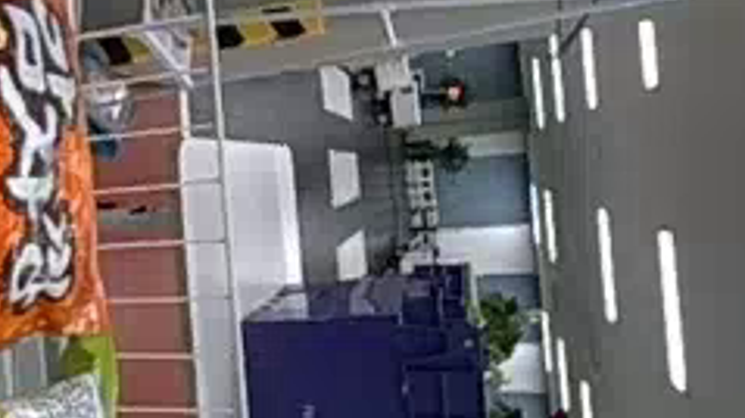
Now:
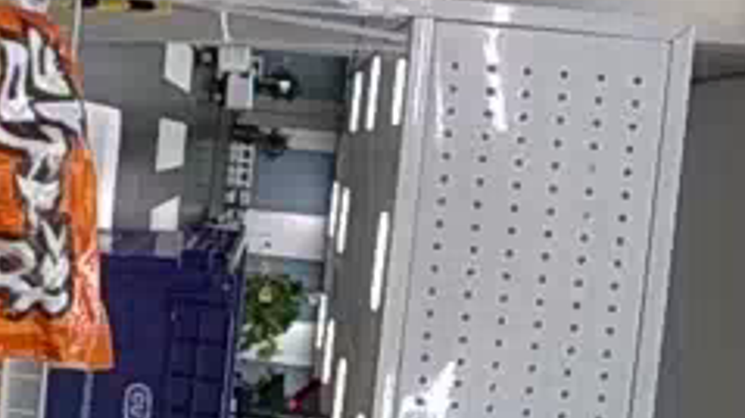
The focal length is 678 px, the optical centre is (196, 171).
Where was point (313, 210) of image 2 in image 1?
[511, 219]
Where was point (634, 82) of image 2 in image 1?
out of view
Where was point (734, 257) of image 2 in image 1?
out of view
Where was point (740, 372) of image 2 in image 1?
out of view
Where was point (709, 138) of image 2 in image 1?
out of view
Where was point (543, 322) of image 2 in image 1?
out of view
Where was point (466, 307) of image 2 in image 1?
out of view
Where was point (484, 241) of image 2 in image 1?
out of view
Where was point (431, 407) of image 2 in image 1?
out of view
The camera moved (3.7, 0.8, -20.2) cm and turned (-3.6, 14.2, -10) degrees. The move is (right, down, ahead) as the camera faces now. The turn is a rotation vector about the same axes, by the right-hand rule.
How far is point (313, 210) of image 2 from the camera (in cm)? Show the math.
Match in image 1: (511, 219)
Lens distortion: small
Without the rotation = (511, 219) rotated by (3.6, -14.2, 10) degrees = (316, 210)
Shift in x = 316 - 313 = 3 px, too small to triangulate
Estimated depth ≈ 878.3 cm
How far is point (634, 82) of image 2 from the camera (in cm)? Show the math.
Match in image 1: out of view, so can't triangulate
Estimated depth ≈ 48.9 cm
